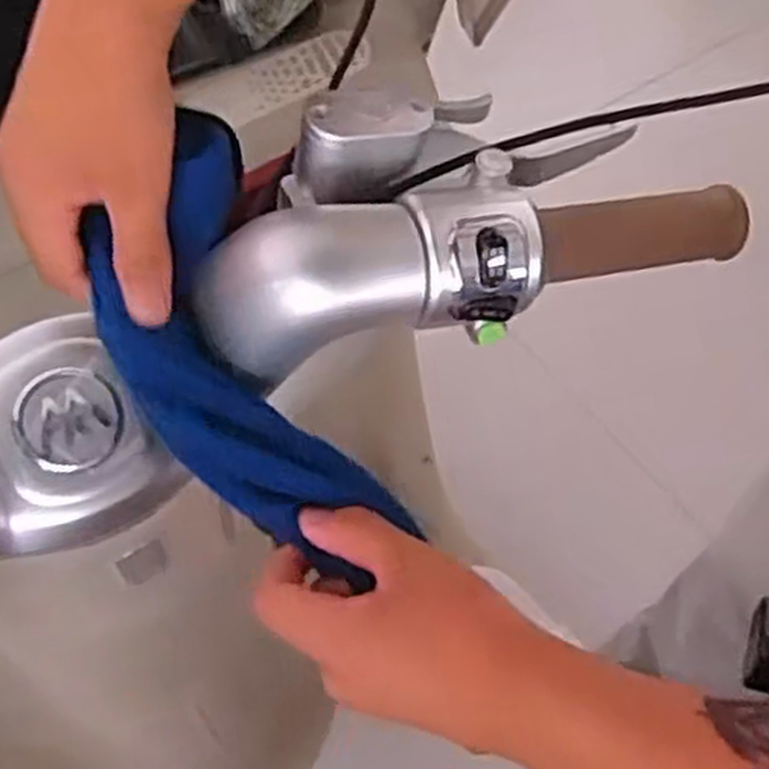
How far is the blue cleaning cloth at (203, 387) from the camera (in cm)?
41.6
